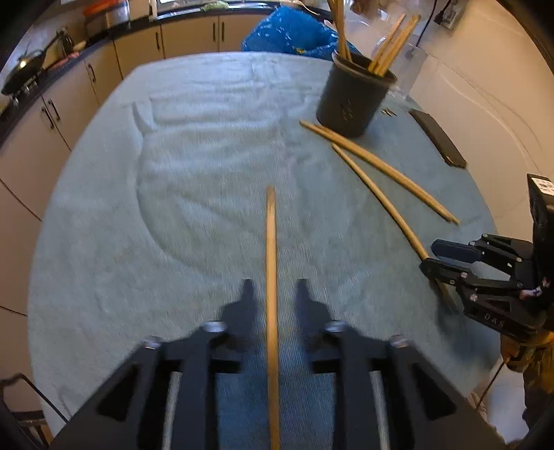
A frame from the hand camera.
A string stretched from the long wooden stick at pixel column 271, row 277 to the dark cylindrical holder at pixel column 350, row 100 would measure 20.7 cm.
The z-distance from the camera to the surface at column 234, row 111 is 24.2 cm.
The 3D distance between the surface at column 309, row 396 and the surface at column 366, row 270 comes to 11.2 cm.
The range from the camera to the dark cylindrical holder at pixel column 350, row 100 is 19.9 cm.
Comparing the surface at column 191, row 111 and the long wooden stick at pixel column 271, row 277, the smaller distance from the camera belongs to the long wooden stick at pixel column 271, row 277.
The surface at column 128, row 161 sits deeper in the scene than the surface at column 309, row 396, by 6.9 cm.
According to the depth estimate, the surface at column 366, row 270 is 16.8 cm from the camera.
